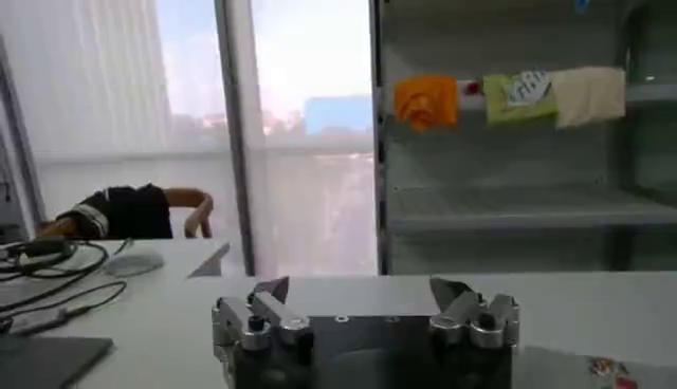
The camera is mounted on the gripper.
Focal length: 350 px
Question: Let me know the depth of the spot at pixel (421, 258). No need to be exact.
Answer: around 5 feet

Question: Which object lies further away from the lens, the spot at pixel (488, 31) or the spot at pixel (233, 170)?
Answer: the spot at pixel (233, 170)

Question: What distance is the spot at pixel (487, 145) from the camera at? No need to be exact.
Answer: around 5 feet

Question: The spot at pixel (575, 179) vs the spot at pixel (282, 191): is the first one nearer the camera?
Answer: yep

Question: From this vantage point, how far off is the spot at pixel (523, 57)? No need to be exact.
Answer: around 4 feet

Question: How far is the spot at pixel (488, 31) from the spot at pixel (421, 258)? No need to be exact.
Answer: around 3 feet

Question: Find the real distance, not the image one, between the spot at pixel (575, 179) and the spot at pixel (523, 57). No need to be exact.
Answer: around 2 feet

